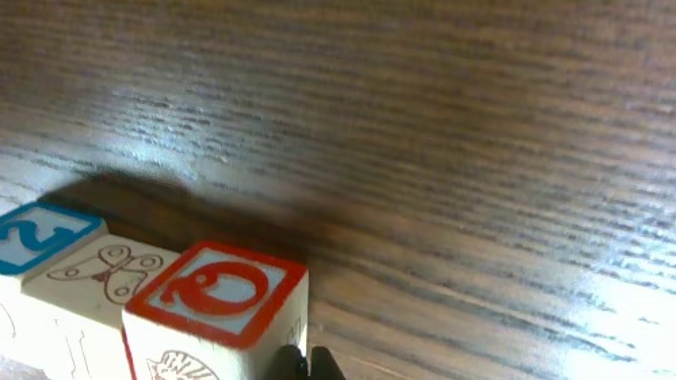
Query: Which is the closer of the two, the surface at (255, 379) or the surface at (333, 331)?
Result: The surface at (255, 379)
Query: depth of the surface at (611, 192)
Answer in centimeters.
Result: 7.6 centimetres
Query: From this vantage point, how far off is the surface at (300, 115), in centimeters?
Result: 8.8 centimetres
Query: Is it more than 6 centimetres from the camera to the surface at (152, 225)? (Y/N)
Result: Y
Query: Say the depth of the surface at (159, 315). Answer in centimeters.
Result: 8.5 centimetres
Query: The surface at (476, 257) is how far from the camera, in centimeters?
Result: 8.8 centimetres
